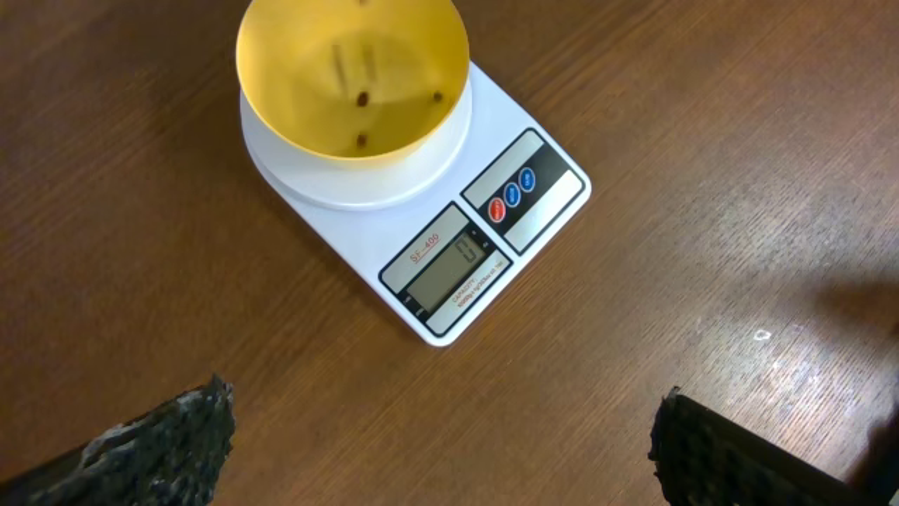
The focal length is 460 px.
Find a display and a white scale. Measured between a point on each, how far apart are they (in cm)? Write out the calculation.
Display: pixel (457, 260), depth ≈ 28.7 cm
White scale: pixel (438, 222), depth ≈ 28.7 cm
Offset across the image ≈ 2.6 cm
Depth offset = 28.7 − 28.7 = 0.0 cm
Straight-line distance = √(offset across the image² + depth offset²) = √(2.6² + 0.0²) = 2.6 cm
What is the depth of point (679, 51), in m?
0.35
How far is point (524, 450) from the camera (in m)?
0.29
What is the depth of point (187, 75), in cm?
31.6
